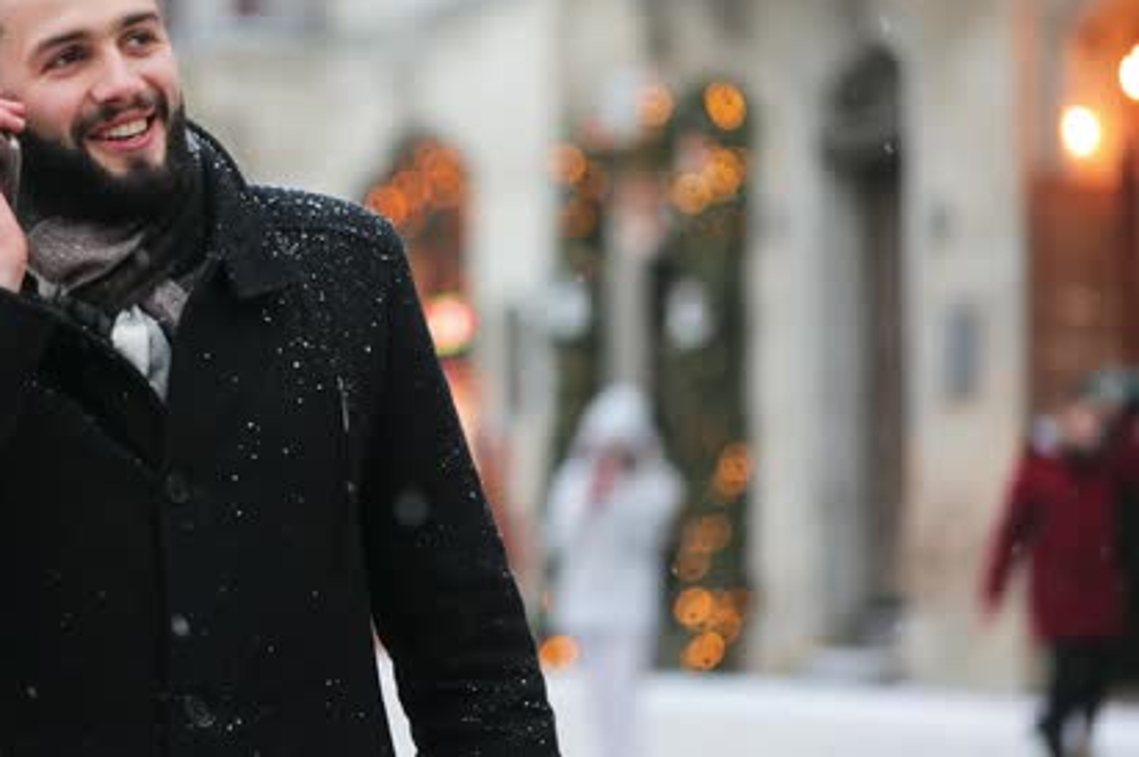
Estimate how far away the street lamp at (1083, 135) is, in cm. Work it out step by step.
Edge pixels: (1080, 104), (1080, 159)
True size: about 29.6 cm
Size in the image = 159 - 104 = 55 px
Focal length: about 3580 px
Depth = focal length * true size / size in the image = 3580 * 29.6 / 55 = 1926.7 cm
